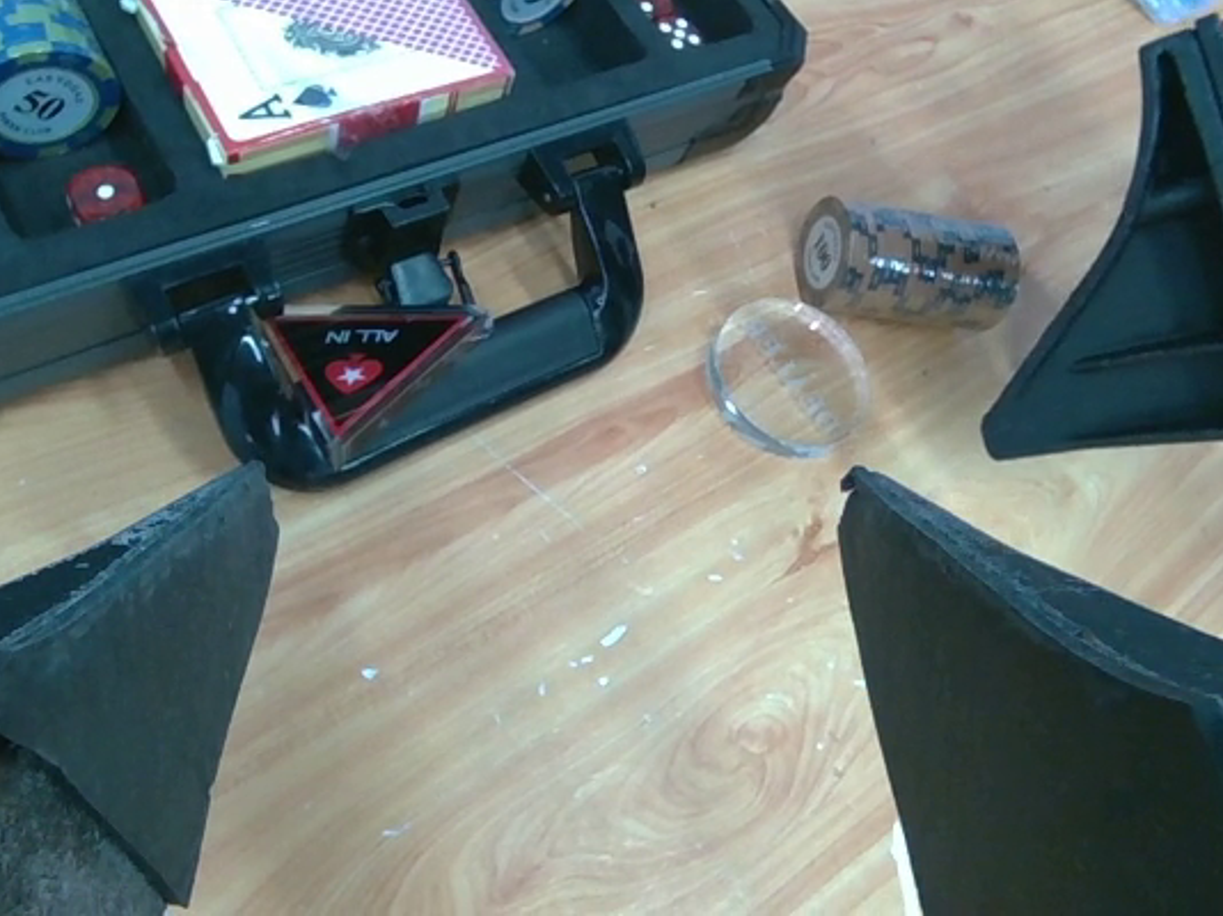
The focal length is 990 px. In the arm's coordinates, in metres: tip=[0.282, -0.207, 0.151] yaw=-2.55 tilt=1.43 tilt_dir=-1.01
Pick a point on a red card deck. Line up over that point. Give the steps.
Red card deck: at (324, 44)
Where the gripper would land: (440, 699)
Error right in the image ≈ -0.054 m
Error up in the image ≈ 0.162 m
Image right, in the arm's axes = (cos(yaw), sin(yaw)) = (cos(-2.55), sin(-2.55)) = (-0.830, -0.558)
Image up, in the arm's axes = (-sin(yaw), cos(yaw)) = (0.558, -0.830)
Move = error right × image right + error up × image up = -0.054 × (-0.830, -0.558) + 0.162 × (0.558, -0.830) = (0.135, -0.104) m
Target = tip + move = (0.282, -0.207) + (0.135, -0.104) = (0.417, -0.311) m
Length of the move = √(0.135² + (-0.104)²) = 0.170 m
Already lined up (within 0.02 m)? 0.170 ≥ 0.02, so no
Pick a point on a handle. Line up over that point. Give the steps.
Handle: at (559, 337)
Where the gripper would land: (440, 699)
Error right in the image ≈ 0.025 m
Error up in the image ≈ 0.102 m
Image right, in the arm's axes = (cos(yaw), sin(yaw)) = (cos(-2.55), sin(-2.55)) = (-0.830, -0.558)
Image up, in the arm's axes = (-sin(yaw), cos(yaw)) = (0.558, -0.830)
Move = error right × image right + error up × image up = 0.025 × (-0.830, -0.558) + 0.102 × (0.558, -0.830) = (0.036, -0.099) m
Target = tip + move = (0.282, -0.207) + (0.036, -0.099) = (0.318, -0.306) m
Length of the move = √(0.036² + (-0.099)²) = 0.105 m
Already lined up (within 0.02 m)? 0.105 ≥ 0.02, so no
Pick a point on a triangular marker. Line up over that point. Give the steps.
Triangular marker: at (358, 353)
Where the gripper would land: (440, 699)
Error right in the image ≈ -0.034 m
Error up in the image ≈ 0.083 m
Image right, in the arm's axes = (cos(yaw), sin(yaw)) = (cos(-2.55), sin(-2.55)) = (-0.830, -0.558)
Image up, in the arm's axes = (-sin(yaw), cos(yaw)) = (0.558, -0.830)
Move = error right × image right + error up × image up = -0.034 × (-0.830, -0.558) + 0.083 × (0.558, -0.830) = (0.075, -0.050) m
Target = tip + move = (0.282, -0.207) + (0.075, -0.050) = (0.357, -0.257) m
Length of the move = √(0.075² + (-0.050)²) = 0.090 m
Already lined up (within 0.02 m)? 0.090 ≥ 0.02, so no
